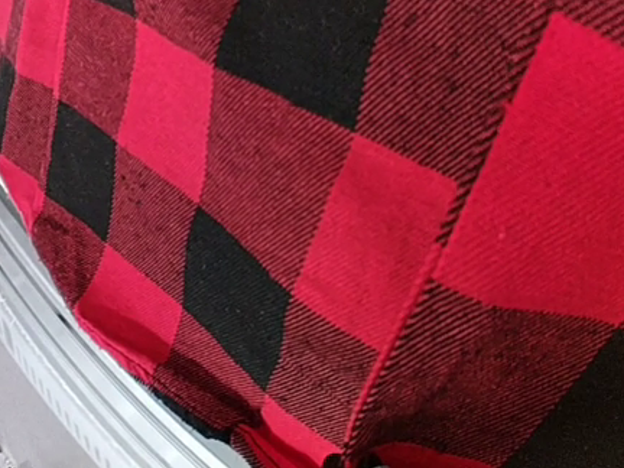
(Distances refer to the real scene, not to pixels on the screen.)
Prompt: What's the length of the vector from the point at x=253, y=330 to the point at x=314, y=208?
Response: 42 mm

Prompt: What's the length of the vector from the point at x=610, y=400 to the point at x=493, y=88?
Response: 63 mm

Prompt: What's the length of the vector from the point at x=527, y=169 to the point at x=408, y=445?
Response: 70 mm

